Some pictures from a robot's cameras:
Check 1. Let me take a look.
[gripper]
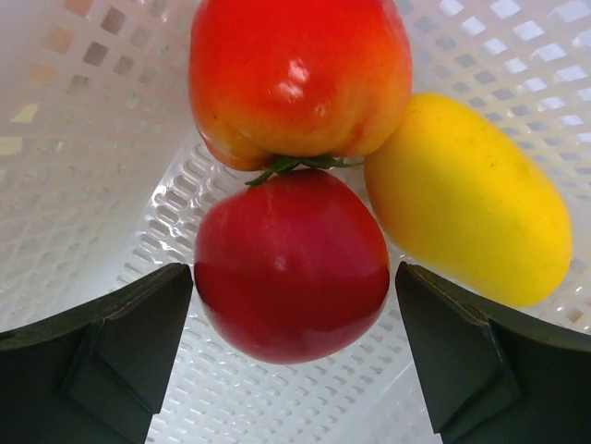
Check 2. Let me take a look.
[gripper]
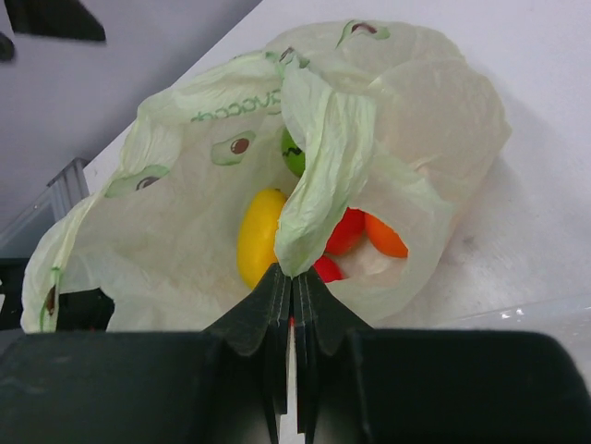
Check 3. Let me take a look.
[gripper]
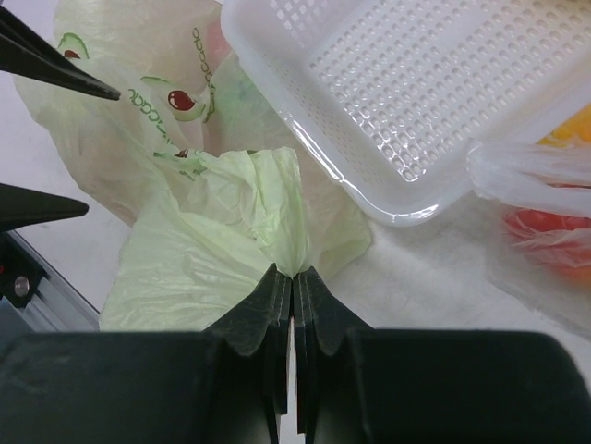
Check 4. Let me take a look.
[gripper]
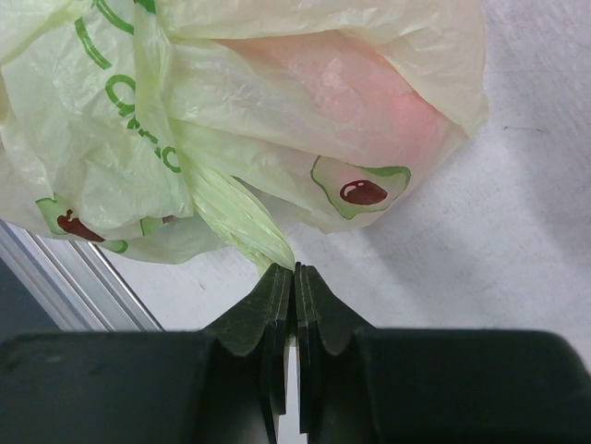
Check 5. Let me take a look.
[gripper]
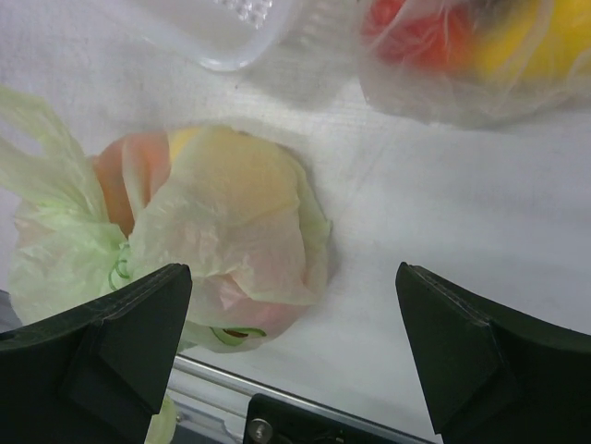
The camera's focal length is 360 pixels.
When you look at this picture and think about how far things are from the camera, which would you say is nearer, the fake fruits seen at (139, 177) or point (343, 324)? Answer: The fake fruits seen at (139, 177) is in front.
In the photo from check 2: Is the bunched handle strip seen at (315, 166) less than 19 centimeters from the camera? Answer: yep
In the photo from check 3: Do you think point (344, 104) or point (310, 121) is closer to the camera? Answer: Point (310, 121) is nearer the lens.
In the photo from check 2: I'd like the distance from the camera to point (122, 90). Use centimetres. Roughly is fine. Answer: 62 centimeters.
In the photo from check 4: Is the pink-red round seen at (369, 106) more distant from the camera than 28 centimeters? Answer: nope
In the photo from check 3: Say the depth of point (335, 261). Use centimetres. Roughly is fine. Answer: Roughly 35 centimeters.
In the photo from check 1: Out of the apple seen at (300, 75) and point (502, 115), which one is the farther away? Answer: Point (502, 115) is further.
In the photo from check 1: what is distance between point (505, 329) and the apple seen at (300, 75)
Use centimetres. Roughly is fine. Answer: The distance is about 8 centimeters.
